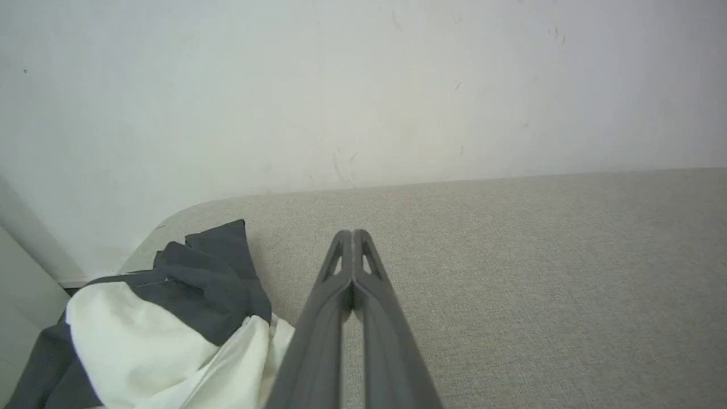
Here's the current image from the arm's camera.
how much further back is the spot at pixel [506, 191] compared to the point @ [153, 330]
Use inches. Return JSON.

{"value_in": 10.0}

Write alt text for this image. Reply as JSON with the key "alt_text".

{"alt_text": "View from behind a closed gripper facing a plain fabric surface, with crumpled cloth to the left and a marked wall in the background"}

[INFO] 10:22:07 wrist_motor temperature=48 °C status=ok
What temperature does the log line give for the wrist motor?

The log gives the wrist motor temperature as 48 °C.

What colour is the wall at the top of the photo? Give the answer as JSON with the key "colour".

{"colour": "white"}

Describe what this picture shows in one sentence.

A gripper with its jaws together points toward a wide fabric-covered surface, with dark and white cloth bunched up on the left and a pale, scuffed wall behind.

